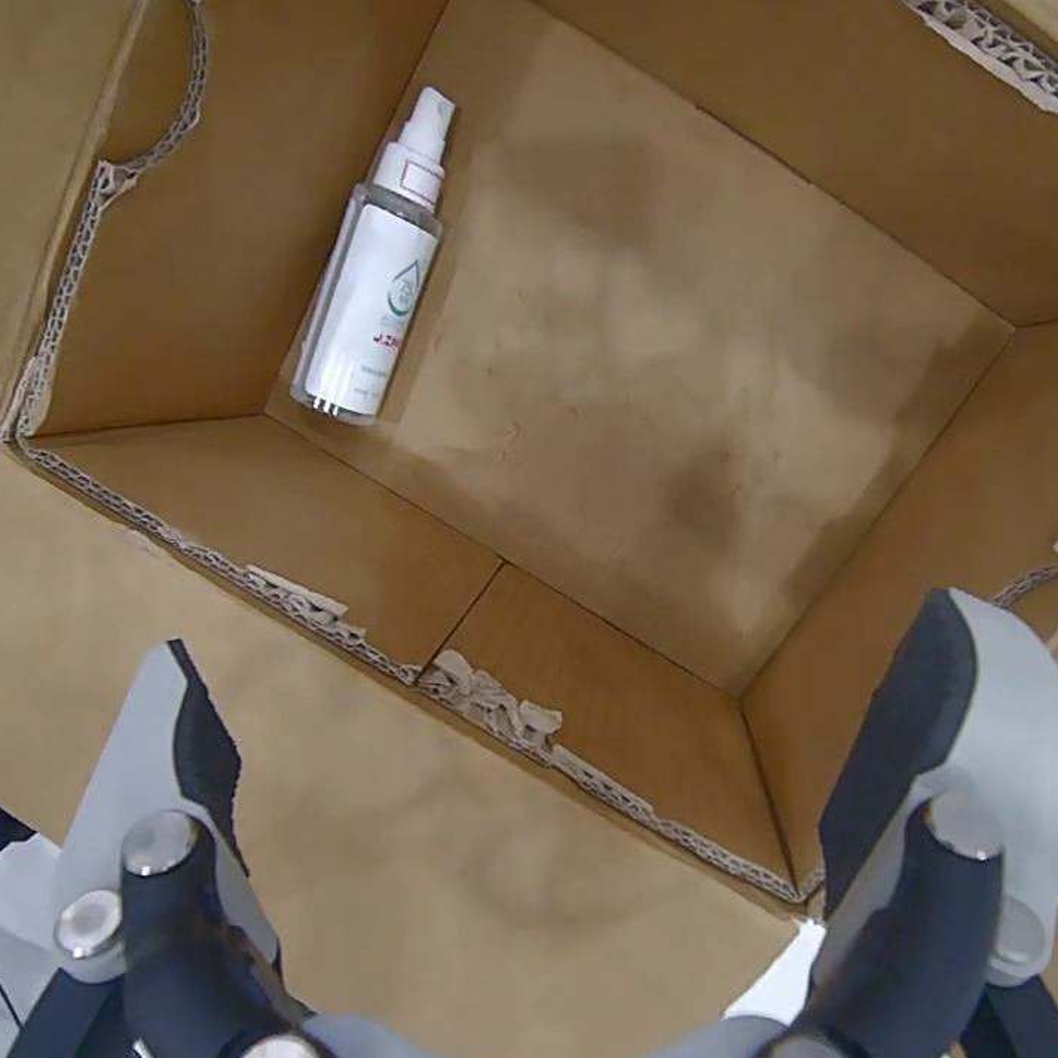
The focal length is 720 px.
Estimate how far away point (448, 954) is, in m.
0.243
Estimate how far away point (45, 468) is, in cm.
21.9
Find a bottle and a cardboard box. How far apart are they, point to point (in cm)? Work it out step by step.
Bottle: pixel (370, 283), depth ≈ 30.8 cm
Cardboard box: pixel (826, 293), depth ≈ 32.0 cm
Gap across the image ≈ 20.3 cm
Depth gap = 32.0 - 30.8 = 1.2 cm
Distance = √(gap across the image² + depth gap²) = √(20.3² + 1.2²) = 20.3 cm
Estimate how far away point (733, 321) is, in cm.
32.8
